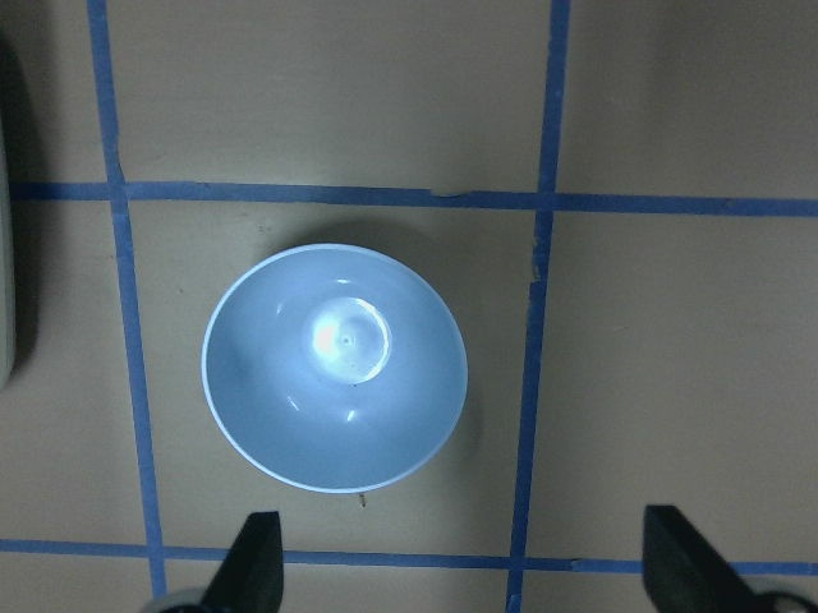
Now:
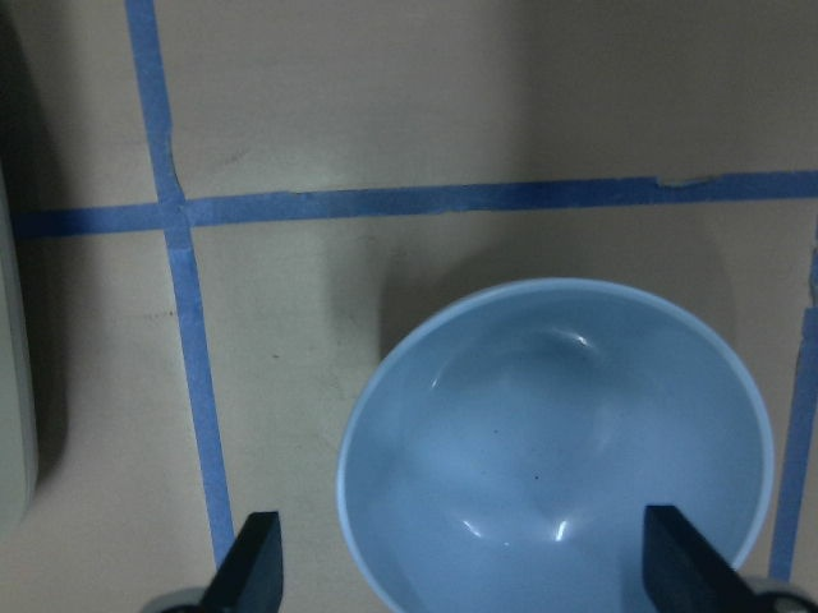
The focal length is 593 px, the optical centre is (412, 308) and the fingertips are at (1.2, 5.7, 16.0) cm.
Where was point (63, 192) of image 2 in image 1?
[44, 170]
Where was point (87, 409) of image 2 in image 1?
[52, 320]
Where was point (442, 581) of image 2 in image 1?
[274, 440]
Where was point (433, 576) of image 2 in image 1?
[269, 437]
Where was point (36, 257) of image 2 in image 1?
[24, 213]
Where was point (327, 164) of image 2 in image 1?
[219, 165]
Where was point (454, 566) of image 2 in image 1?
[285, 433]
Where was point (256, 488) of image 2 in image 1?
[165, 382]
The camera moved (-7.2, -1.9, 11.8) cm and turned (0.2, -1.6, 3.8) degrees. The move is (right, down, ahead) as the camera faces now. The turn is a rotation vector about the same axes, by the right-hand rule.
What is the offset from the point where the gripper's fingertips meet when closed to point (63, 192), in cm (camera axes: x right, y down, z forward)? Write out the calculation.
Same point in image 1: (44, 170)
Lens distortion: small
With the camera's turn undone = (44, 170) rotated by (-0.2, 1.6, -3.8) degrees = (59, 198)
Disparity in y = 198 − 192 = 6 px, too small to triangulate
Estimated depth ≈ 21.7 cm
Right of the camera = (x − centre x) × depth / focal length = (63 − 412) × 21.7 / 593 = -12.8 cm
Down from the camera = (y − centre y) × depth / focal length = (192 − 308) × 21.7 / 593 = -4.2 cm
Offset = (right, down, depth) − fingertips = (-12.8, -4.2, 21.7) − (1.2, 5.7, 16.0) = (-14.0, -9.9, 5.7) cm
If I closed now, would that point be between the fingertips? no
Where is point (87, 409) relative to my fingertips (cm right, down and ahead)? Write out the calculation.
Same point in image 1: (52, 320)
Lens distortion: small
With the camera's turn undone = (52, 320) rotated by (-0.2, 1.6, -3.8) degrees = (76, 345)
Disparity in y = 345 − 409 = -64 px
Pixels from centre = 345 − 308 = 37 px
Depth = (focal length × move down − pixels from centre × move ahead) / disparity = (593 × (-1.9) − 37 × 11.8) / (-64) = (-1126.7 − 436.6) / (-64) = -1563.3 / (-64) = 24.4 cm
Right of the camera = (x − centre x) × depth / focal length = (87 − 412) × 24.4 / 593 = -13.4 cm
Down from the camera = (y − centre y) × depth / focal length = (409 − 308) × 24.4 / 593 = 4.2 cm
Offset = (right, down, depth) − fingertips = (-13.4, 4.2, 24.4) − (1.2, 5.7, 16.0) = (-14.6, -1.5, 8.4) cm
If I closed now, would that point be between the fingertips? no
